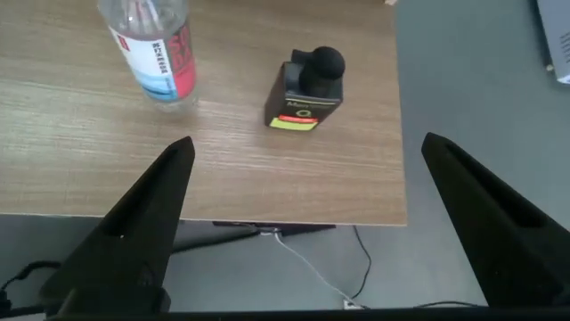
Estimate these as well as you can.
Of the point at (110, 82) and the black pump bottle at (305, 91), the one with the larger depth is the point at (110, 82).
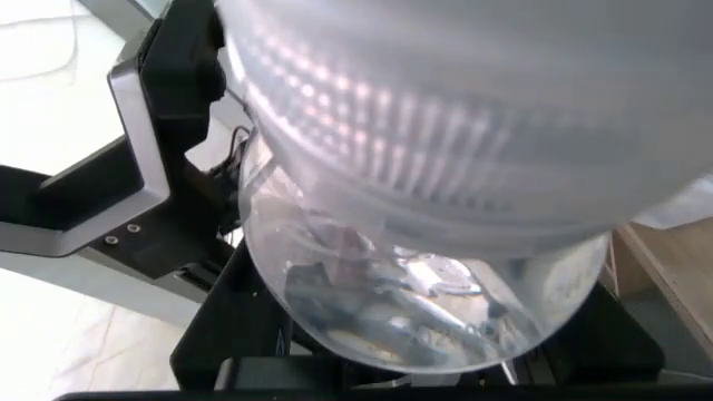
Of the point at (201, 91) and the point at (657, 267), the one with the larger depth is the point at (657, 267).
